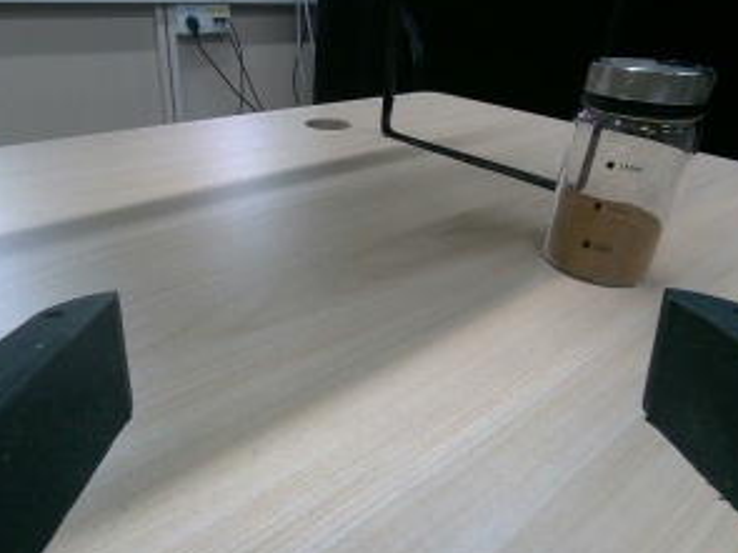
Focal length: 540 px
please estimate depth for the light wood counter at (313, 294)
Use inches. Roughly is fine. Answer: ~11 in
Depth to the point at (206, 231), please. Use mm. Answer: ~322 mm
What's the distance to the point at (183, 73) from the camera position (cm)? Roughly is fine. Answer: ~164 cm
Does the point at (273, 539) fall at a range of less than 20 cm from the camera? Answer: Yes
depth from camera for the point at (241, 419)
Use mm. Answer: ~189 mm
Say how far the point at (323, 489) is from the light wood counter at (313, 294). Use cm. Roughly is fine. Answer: ~12 cm
